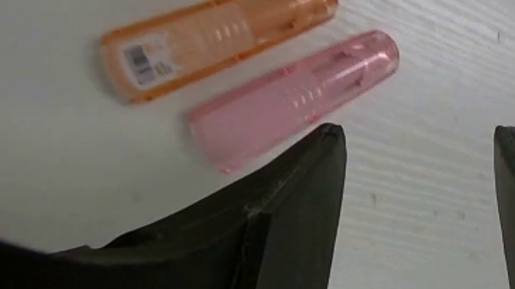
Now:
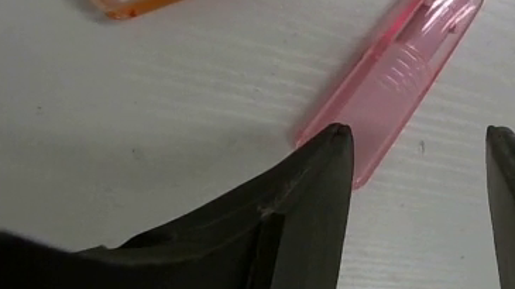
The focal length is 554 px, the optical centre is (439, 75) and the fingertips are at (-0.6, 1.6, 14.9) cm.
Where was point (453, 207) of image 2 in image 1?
[401, 253]
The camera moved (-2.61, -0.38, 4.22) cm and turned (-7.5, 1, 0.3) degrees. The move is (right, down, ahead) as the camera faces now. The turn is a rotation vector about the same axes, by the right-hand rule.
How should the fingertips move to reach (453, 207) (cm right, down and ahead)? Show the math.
Same point in image 1: (401, 253)
Lens distortion: small
With the camera's turn undone = (401, 253) rotated by (7.5, -1, -0.3) degrees = (393, 176)
Shift in x = 393 − 453 = -60 px
Pixels from centre = 393 − 439 = -46 px
Depth = (focal length × move right − pixels from centre × move ahead) / shift = (554 × (-2.61) − (-46) × 4.22) / (-60) = (-1445.94 − (-194.12)) / (-60) = -1251.82 / (-60) = 20.9 cm
Right of the camera = (x − centre x) × depth / focal length = (453 − 439) × 20.9 / 554 = 0.5 cm
Down from the camera = (y − centre y) × depth / focal length = (207 − 75) × 20.9 / 554 = 5.0 cm
From the fingertips = (right, down, depth) − fingertips = (0.5, 5.0, 20.9) − (-0.6, 1.6, 14.9) = (1.1, 3.4, 6.0) cm
If I closed now, would that point be between the fingertips? no
